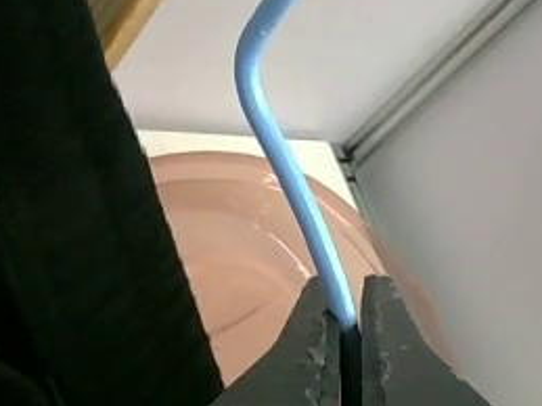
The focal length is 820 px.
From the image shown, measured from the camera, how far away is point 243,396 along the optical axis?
0.092 meters

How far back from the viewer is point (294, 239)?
0.875m

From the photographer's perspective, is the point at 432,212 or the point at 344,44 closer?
the point at 344,44

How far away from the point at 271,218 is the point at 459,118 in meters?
0.314

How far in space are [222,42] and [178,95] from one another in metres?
0.089

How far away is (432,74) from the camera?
101.6 centimetres

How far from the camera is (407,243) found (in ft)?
3.542

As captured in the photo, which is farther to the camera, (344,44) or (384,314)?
(344,44)

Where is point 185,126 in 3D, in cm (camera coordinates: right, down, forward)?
(-9.7, -8.8, 95.7)

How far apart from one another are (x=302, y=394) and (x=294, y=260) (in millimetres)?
804

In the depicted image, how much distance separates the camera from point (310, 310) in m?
0.124

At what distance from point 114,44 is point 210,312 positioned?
46.9 centimetres

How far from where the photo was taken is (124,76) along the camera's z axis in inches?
32.97

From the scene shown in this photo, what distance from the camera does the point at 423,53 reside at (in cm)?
99.0

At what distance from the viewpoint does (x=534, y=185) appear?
0.924 metres

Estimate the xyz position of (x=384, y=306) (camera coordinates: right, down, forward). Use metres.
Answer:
(0.017, 0.016, 0.124)
